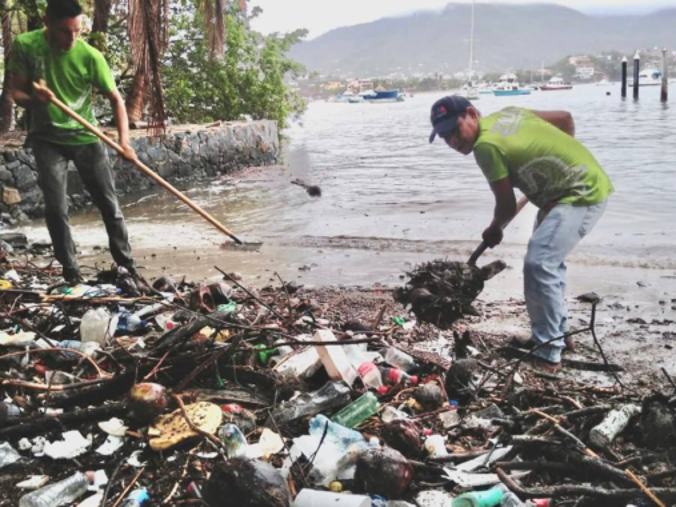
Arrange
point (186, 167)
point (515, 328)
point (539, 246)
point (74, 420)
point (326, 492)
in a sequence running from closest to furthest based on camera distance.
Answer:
point (326, 492)
point (74, 420)
point (539, 246)
point (515, 328)
point (186, 167)

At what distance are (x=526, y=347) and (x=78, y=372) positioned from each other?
245cm

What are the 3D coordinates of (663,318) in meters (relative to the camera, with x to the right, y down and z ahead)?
(2.32, 0.46, 4.79)

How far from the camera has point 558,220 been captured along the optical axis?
12.1 ft

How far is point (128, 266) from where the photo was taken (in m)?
5.32

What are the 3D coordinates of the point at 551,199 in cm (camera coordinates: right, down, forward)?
(120, -31, 380)

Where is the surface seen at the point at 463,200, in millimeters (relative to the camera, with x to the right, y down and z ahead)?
(2155, -906, 11586)

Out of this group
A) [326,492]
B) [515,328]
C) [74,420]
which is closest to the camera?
[326,492]

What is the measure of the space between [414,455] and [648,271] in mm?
4765

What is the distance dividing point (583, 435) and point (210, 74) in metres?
16.8

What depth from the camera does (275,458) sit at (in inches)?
97.1

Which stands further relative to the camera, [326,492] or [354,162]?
[354,162]

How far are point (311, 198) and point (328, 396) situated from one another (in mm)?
9930

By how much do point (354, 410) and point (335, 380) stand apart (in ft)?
0.88

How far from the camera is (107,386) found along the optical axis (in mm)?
2890

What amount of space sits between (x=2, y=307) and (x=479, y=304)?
325 cm

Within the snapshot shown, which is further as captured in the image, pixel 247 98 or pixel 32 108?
pixel 247 98

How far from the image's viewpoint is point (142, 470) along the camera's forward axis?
239cm

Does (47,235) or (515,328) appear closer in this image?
(515,328)

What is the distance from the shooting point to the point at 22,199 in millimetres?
9717

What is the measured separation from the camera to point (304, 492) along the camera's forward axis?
2.16 meters

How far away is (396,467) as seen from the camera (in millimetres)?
2228

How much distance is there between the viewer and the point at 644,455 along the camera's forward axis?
7.61 ft
